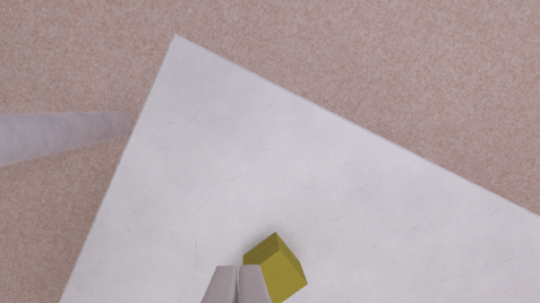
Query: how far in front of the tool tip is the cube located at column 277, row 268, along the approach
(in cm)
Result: 15.3
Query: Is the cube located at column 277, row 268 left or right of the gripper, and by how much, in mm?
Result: 29 right
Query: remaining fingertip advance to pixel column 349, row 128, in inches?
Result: 7.6
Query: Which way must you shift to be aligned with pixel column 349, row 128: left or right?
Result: right
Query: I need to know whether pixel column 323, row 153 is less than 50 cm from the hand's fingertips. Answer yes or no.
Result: Yes.
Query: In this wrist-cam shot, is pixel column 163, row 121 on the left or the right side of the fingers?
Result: left
